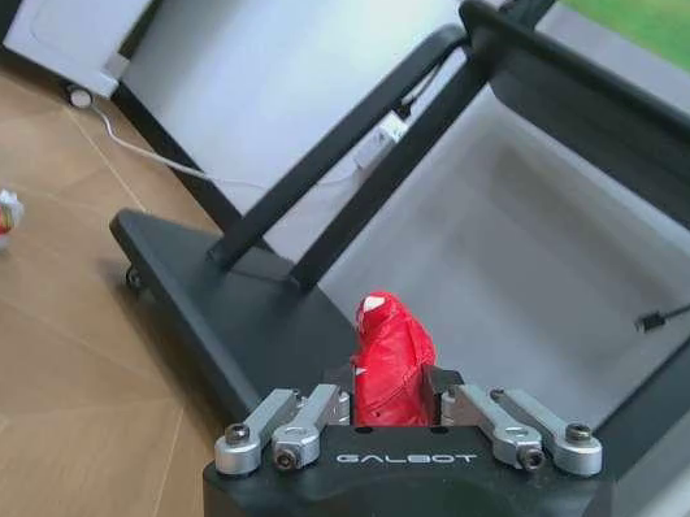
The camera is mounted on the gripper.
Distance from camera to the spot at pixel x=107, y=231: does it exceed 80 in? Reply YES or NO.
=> NO
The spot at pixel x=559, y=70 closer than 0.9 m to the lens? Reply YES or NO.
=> YES
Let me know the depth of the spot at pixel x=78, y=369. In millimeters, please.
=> 523 mm
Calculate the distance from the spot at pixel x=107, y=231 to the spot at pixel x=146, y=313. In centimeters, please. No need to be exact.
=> 19 cm
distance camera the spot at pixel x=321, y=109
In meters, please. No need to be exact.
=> 1.11 m
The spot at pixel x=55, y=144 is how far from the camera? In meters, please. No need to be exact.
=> 0.93 m
